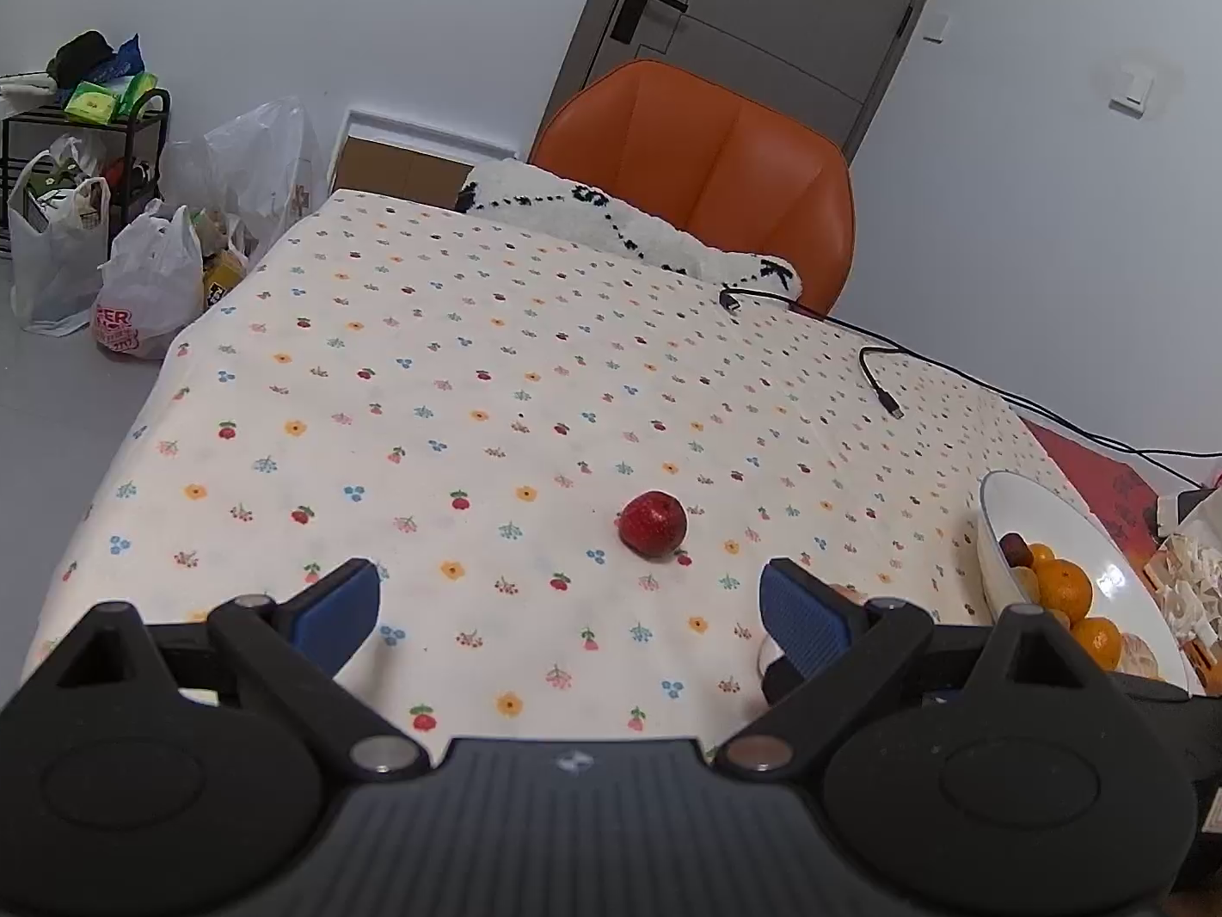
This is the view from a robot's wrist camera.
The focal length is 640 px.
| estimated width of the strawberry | 26 mm |
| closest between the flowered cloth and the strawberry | The strawberry |
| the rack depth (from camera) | 1119 mm |
